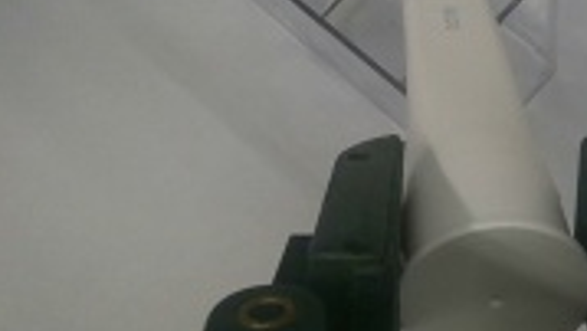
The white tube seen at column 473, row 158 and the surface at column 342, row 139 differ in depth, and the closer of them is the white tube seen at column 473, row 158.
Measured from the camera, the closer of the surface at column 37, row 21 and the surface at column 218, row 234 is the surface at column 218, row 234.
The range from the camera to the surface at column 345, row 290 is 7.3 cm.
